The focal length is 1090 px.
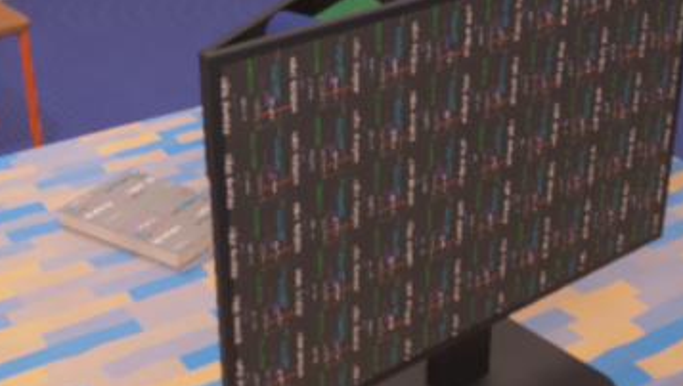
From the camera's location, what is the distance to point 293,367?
81.7 cm

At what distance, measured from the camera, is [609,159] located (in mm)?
987

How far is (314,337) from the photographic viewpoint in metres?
0.820

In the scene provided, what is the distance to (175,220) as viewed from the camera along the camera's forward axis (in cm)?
123.4

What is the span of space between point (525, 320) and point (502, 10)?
1.267ft

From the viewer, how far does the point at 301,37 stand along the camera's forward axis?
705 millimetres

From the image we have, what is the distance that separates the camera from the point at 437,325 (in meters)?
0.912

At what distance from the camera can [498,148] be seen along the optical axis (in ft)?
2.884

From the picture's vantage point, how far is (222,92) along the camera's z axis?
2.230ft

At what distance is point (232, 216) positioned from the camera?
0.723 metres

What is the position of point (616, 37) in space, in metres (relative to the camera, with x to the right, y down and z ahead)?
(0.233, -0.132, 0.928)

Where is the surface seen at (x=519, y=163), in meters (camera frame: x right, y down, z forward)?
(0.146, -0.025, 0.904)

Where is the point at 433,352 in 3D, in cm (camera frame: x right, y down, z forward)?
(7.6, 13.3, 92.3)
